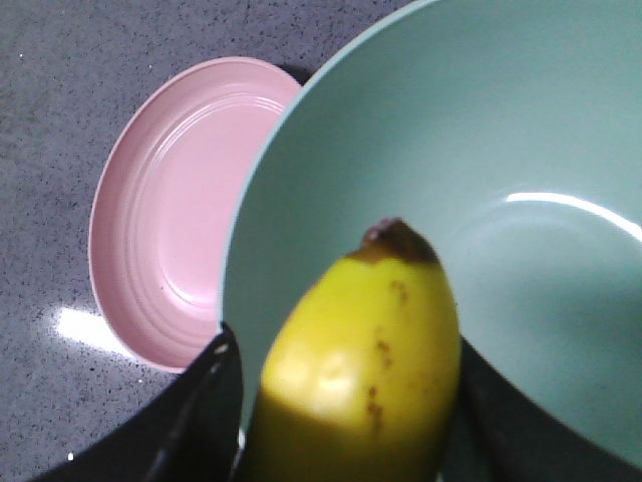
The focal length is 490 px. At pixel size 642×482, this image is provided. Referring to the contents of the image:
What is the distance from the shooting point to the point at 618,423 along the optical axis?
0.613 feet

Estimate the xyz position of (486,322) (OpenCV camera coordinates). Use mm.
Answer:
(72, 41, 219)

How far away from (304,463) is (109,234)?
317 mm

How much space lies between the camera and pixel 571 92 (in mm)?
189

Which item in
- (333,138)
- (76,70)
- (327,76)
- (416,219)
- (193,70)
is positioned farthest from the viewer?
(76,70)

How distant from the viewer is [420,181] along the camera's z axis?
0.748 feet

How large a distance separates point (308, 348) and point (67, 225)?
1.299ft

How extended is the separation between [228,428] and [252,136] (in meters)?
0.25

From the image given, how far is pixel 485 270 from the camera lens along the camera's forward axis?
0.737 ft

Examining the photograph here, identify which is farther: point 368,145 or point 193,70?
point 193,70

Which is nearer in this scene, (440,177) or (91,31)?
(440,177)

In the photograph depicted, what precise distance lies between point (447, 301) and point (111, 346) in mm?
328

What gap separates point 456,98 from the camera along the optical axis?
20.4 centimetres

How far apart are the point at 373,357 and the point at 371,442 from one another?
1.3 cm

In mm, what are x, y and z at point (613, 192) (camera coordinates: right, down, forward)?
(117, -15, 200)

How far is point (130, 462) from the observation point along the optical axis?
0.224ft

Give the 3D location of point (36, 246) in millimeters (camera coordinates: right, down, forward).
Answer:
(-253, 14, 435)

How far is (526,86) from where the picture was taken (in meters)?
0.19

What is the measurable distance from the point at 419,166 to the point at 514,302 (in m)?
0.07

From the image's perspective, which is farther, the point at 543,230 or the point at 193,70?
the point at 193,70

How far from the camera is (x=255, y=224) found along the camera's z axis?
204 millimetres

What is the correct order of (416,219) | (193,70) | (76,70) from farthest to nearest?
(76,70) > (193,70) > (416,219)

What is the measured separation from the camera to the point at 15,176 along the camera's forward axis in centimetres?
48.1
